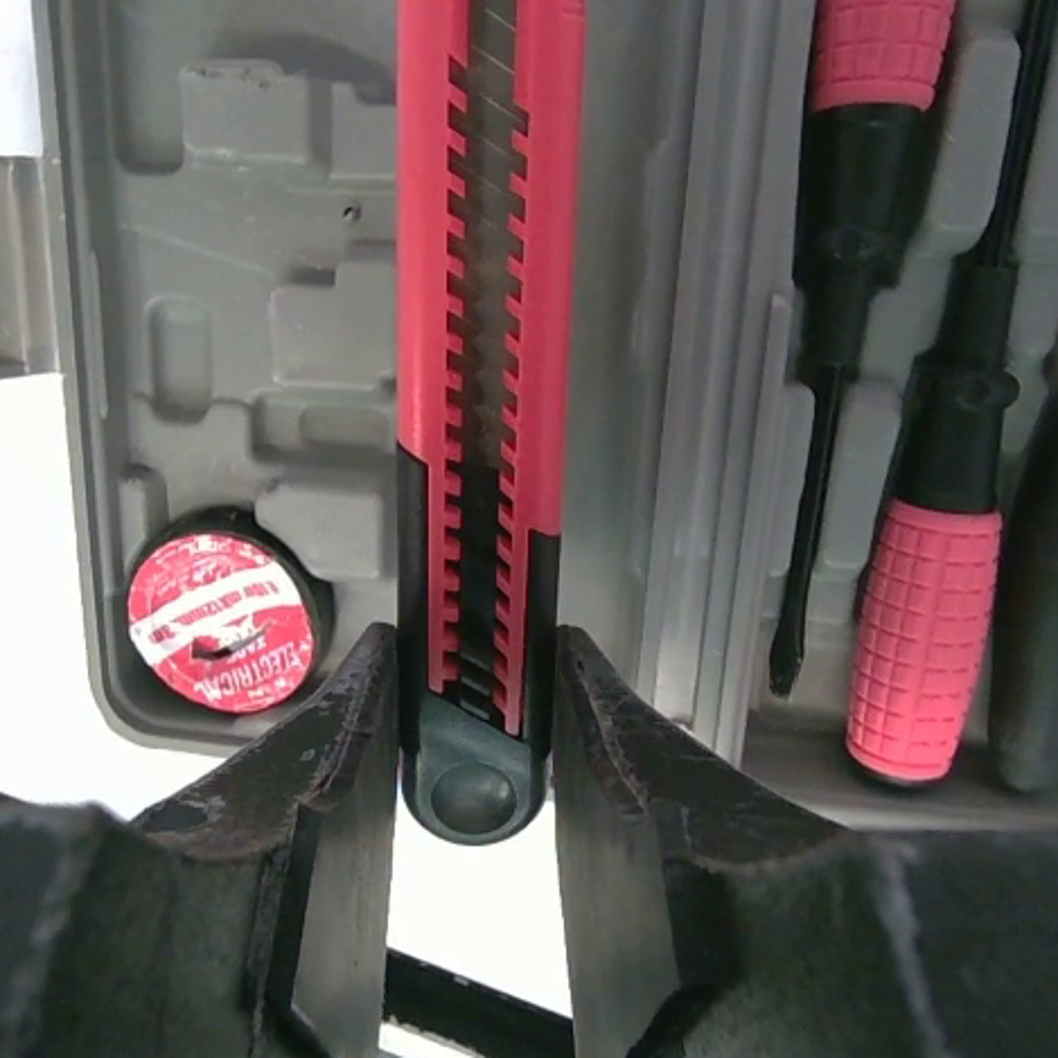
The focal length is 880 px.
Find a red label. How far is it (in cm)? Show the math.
Pixel: (219, 621)
Edge pixels: (152, 553), (293, 693)
Span in pixels = sqrt((293 - 152)^2 + (693 - 553)^2) = 199 px
True span ≈ 4.2 cm
Depth = focal length * true span / span in pixels = 880 * 4.2 / 199 = 18.6 cm
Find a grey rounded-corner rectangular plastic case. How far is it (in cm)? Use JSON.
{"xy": [190, 258], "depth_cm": 17.8}
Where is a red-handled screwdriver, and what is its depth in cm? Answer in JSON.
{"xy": [876, 46], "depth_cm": 13.6}
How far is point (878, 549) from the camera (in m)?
0.166
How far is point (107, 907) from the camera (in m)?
0.035
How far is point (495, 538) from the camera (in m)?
0.129
